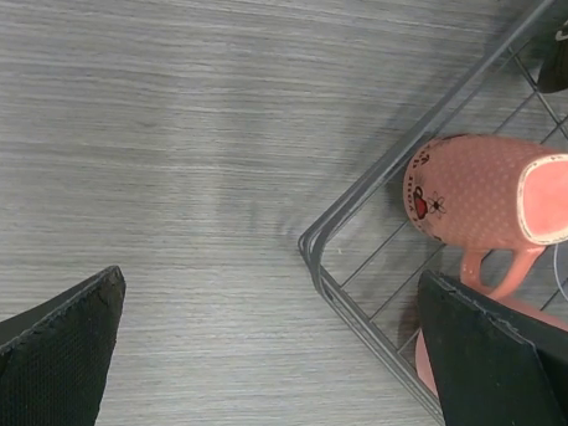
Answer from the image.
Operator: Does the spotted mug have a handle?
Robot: Yes, it has one.
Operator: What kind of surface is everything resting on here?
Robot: A grey wood-grain surface
Operator: How wide is the small cup at (484, 194) from the gripper's point of view?
Robot: 7.8 centimetres.
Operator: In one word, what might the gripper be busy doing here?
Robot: Unloading
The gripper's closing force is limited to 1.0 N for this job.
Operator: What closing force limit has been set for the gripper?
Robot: The closing force is limited to 1.0 N.
Operator: What's the depth to the small cup at (484, 194)?
Robot: 24.6 centimetres.
